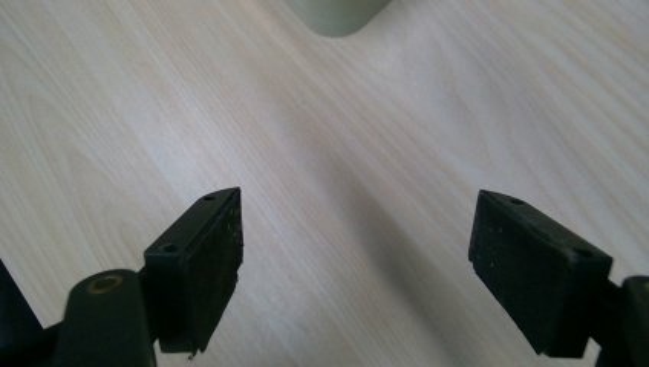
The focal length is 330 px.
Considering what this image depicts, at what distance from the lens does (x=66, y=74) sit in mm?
187

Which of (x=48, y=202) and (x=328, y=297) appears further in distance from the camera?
(x=48, y=202)

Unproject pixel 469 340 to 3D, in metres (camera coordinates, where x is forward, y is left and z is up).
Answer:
(0.154, -0.068, -0.073)

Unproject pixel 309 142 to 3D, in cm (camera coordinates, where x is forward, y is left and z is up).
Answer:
(16.7, 0.7, 2.0)

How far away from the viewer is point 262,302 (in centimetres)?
16.7

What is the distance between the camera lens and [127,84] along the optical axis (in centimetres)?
18.2

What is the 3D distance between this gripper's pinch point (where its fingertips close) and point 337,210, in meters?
0.05

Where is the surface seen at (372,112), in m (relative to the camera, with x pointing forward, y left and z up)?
(0.164, -0.024, 0.035)

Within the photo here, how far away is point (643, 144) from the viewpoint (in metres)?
0.15

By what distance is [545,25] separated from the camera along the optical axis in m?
0.15

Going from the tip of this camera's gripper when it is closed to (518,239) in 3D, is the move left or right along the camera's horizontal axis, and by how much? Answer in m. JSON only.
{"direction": "right", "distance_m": 0.037}

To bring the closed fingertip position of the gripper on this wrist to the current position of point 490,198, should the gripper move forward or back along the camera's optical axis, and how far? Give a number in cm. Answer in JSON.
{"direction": "back", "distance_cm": 2.2}

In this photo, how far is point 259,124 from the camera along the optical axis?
17.1cm

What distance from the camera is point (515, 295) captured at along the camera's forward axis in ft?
0.26

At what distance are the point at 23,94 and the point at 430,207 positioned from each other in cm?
23.4

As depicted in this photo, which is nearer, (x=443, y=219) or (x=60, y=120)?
(x=443, y=219)

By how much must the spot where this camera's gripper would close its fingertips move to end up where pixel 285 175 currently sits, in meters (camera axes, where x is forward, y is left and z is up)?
(0.056, 0.028, 0.011)

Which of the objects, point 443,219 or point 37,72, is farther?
point 37,72

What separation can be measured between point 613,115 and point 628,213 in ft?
0.15

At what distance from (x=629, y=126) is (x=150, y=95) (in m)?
0.23

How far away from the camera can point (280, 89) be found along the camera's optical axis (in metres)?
0.17

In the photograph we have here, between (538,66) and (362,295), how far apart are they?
0.449ft

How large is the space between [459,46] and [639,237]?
118mm

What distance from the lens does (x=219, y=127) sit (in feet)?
0.57

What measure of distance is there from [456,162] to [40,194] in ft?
0.74
